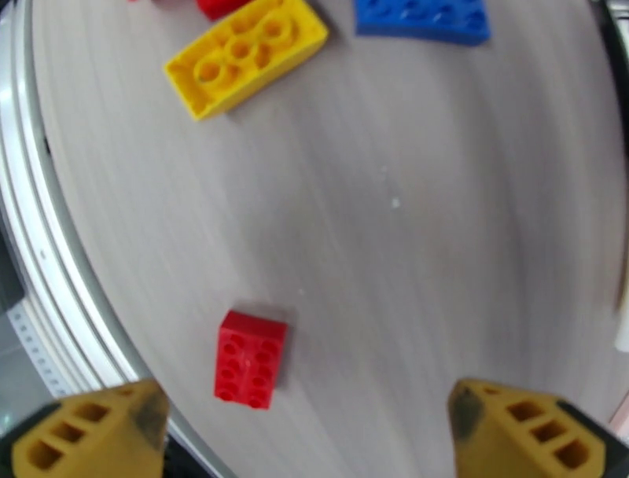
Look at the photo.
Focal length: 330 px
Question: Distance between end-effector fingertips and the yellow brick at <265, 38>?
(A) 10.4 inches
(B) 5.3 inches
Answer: (B) 5.3 inches

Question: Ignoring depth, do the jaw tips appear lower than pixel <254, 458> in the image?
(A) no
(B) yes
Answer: (A) no

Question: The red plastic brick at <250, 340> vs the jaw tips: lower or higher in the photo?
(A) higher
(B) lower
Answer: (A) higher

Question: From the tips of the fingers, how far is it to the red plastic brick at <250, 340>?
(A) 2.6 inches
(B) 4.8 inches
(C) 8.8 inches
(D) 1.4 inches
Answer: (A) 2.6 inches

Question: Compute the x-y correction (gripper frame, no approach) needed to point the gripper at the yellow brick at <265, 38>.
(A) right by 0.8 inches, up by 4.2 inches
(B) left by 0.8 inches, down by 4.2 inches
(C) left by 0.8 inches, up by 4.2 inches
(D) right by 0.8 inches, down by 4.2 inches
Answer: (C) left by 0.8 inches, up by 4.2 inches

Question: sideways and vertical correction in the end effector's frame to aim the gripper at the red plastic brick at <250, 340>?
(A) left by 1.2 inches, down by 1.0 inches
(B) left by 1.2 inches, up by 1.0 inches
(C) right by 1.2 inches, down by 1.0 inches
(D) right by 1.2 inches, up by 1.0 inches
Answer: (A) left by 1.2 inches, down by 1.0 inches

